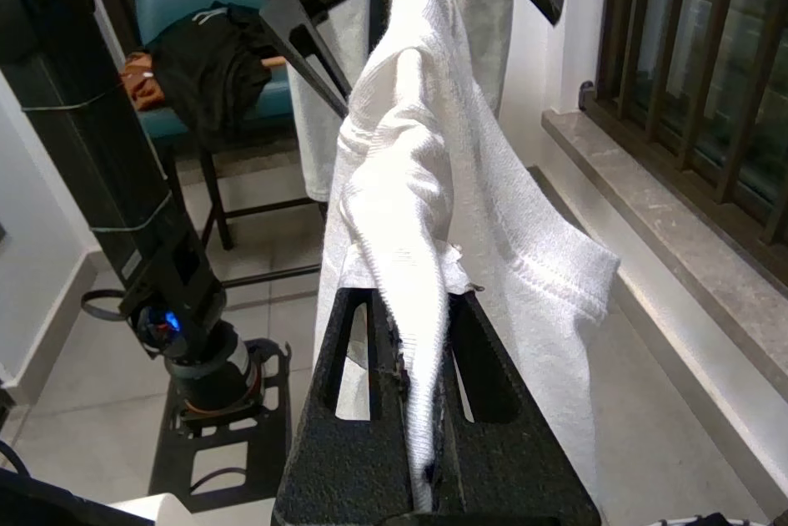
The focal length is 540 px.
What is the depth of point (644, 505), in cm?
86.4
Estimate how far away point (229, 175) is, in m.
2.06
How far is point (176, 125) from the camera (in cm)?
110.8
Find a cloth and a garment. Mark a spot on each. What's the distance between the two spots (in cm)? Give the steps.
Cloth: at (208, 50), depth ≈ 106.2 cm
Garment: at (483, 4), depth ≈ 87.8 cm
Difference in the image plane ≈ 49.7 cm
Depth difference = 106.2 - 87.8 = 18.4 cm
Distance = √(difference in the image plane² + depth difference²) = √(49.7² + 18.4²) = 53.0 cm
